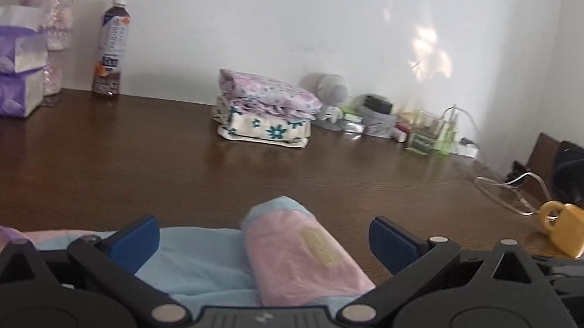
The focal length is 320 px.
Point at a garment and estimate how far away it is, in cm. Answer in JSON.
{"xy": [235, 84], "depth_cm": 53.8}
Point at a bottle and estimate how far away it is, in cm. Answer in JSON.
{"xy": [116, 19], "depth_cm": 55.7}
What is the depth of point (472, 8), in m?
0.873
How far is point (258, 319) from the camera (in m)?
0.056
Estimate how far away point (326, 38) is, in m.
0.780
